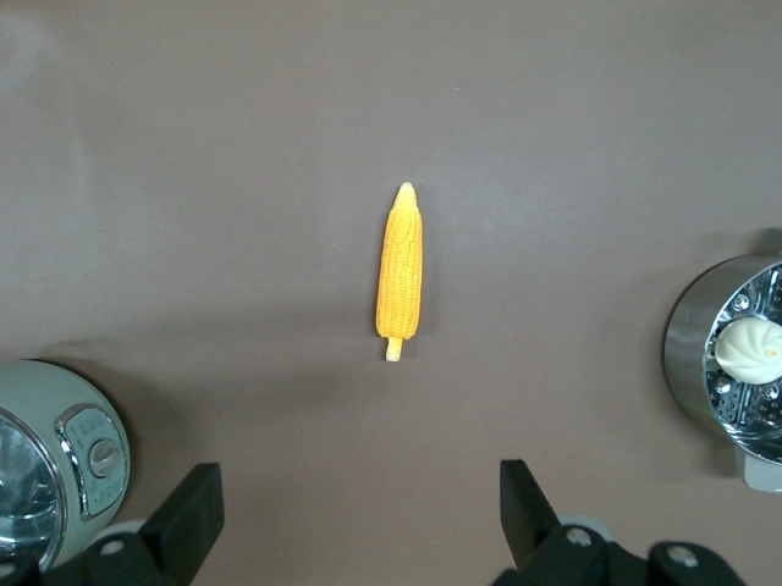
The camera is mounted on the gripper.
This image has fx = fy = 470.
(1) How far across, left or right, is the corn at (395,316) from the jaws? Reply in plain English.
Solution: The left/right gap between the gripper fingers and the corn at (395,316) measures 1.6 centimetres right.
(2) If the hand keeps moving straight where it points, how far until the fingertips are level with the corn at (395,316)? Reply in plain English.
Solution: Along where the gripper points, the separation between its tips and the corn at (395,316) is 38.6 centimetres.
